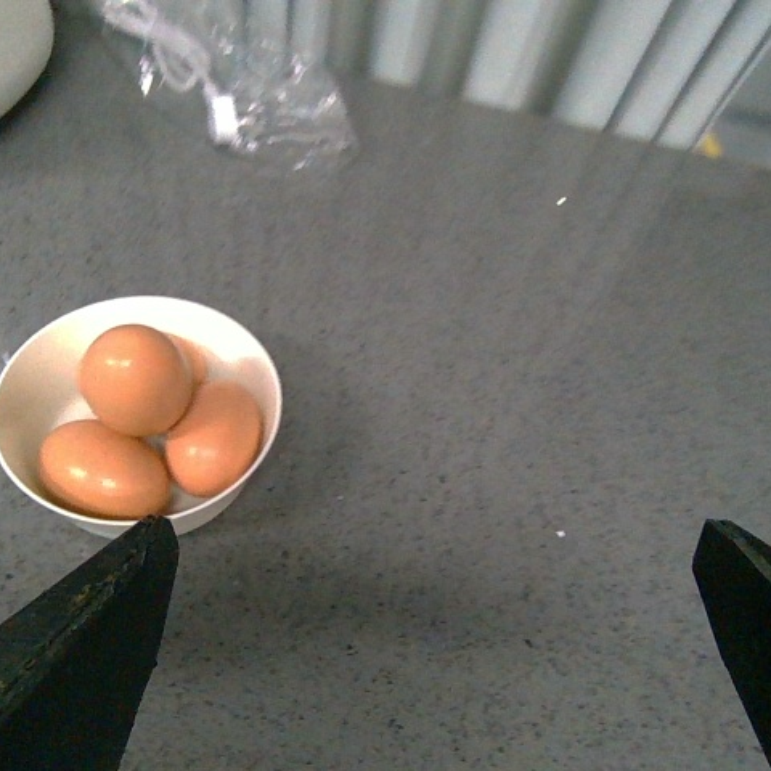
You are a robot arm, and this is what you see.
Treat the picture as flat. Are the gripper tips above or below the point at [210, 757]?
above
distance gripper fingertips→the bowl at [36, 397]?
24.6cm
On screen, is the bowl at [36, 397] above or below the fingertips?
above
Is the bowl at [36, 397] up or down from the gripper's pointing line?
down
